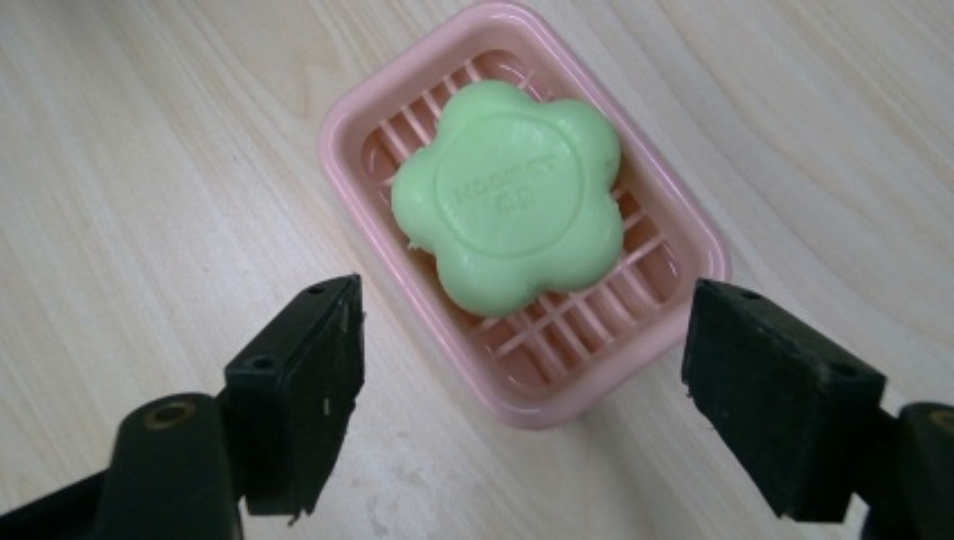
In the actual world, the green flower-shaped soap at pixel x=511, y=192 is how far from the pink slatted soap dish at pixel x=372, y=111? Measure in mm. -> 62mm.
How far should the jaws open to grab the green flower-shaped soap? Measure in mm. -> 59mm.
